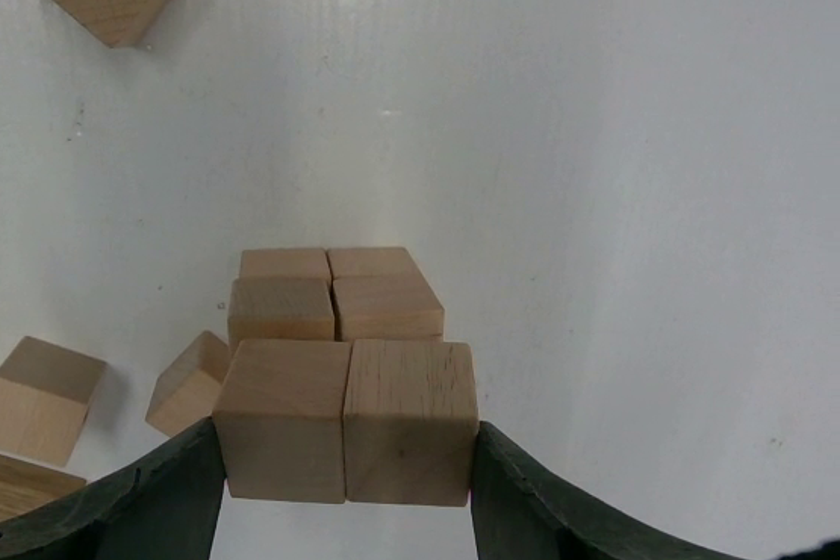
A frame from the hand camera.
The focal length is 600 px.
Input: Turned upside down by a half turn, would the image show the cube located at 44,388 in its right half?
Output: Yes.
Input: To bring the wood block located at 283,392 toward the cube located at 44,388, should the gripper drag it leftward in the image?
Output: Yes.
Input: Suppose you stand behind the camera facing the same way. Which shoulder, left or right, is the wood block located at 283,392 farther from?
Output: Right.
Input: A robot reported the cube located at 44,388 as the more distant object compared with the wood block located at 283,392. Was that report accurate?
Output: Yes.
